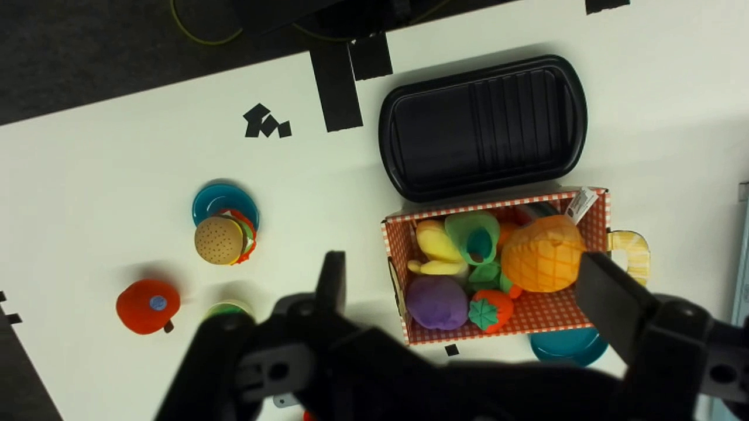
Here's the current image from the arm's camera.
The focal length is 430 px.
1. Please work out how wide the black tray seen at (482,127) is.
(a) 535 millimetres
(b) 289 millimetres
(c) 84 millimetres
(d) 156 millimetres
d
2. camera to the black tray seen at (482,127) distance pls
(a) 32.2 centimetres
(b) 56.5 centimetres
b
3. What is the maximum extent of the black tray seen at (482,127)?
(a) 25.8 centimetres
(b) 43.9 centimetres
a
